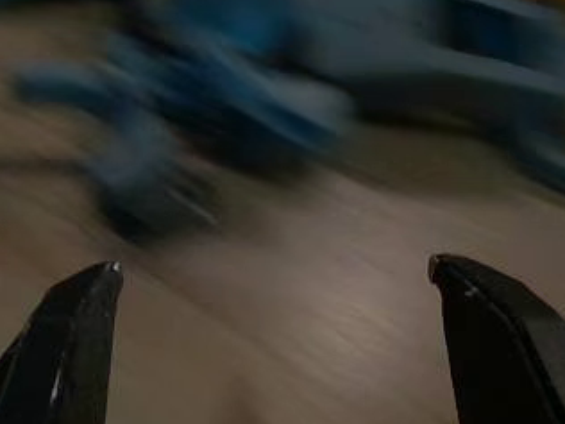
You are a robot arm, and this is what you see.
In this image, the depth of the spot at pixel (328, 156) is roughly 21.5 cm.
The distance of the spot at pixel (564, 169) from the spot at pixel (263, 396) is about 14.4 cm.
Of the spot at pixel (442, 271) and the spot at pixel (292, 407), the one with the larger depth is the spot at pixel (292, 407).
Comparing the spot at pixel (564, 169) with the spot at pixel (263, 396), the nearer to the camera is the spot at pixel (263, 396).
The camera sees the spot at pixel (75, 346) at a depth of 8.3 cm.
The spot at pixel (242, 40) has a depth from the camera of 22.6 cm.
